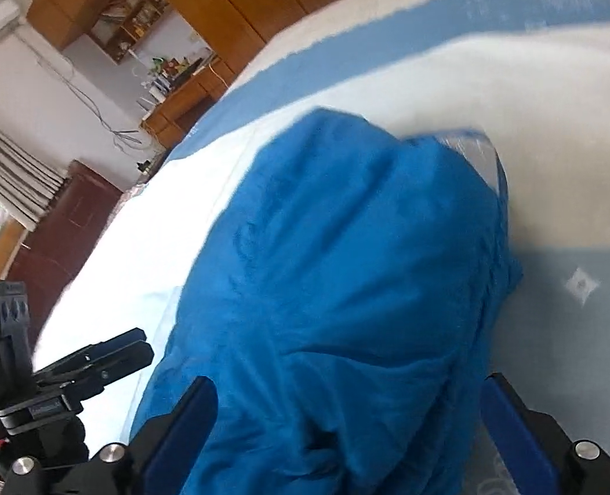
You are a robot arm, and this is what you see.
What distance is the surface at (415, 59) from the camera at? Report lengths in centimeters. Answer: 44.4 centimeters.
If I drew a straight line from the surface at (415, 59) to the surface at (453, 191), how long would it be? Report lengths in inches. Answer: 16.1 inches.
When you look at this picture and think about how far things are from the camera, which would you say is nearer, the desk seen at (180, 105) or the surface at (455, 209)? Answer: The surface at (455, 209).
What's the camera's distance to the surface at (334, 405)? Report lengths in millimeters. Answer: 117 millimeters.
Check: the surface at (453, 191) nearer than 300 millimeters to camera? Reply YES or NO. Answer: YES.
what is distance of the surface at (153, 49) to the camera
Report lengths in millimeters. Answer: 2848 millimeters.
